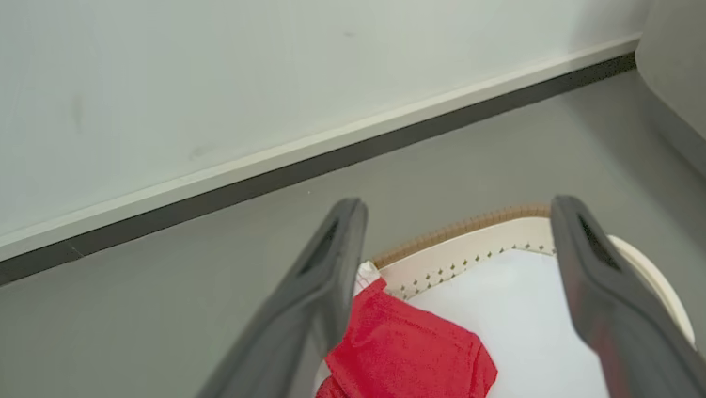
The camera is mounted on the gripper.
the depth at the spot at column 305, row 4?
about 48.3 cm

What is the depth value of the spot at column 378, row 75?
about 57.4 cm

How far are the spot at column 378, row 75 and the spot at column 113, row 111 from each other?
about 28.7 cm

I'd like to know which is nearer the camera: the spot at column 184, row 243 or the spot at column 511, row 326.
the spot at column 511, row 326

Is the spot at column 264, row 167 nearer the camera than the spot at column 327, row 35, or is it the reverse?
the spot at column 327, row 35

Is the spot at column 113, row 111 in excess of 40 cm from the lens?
yes

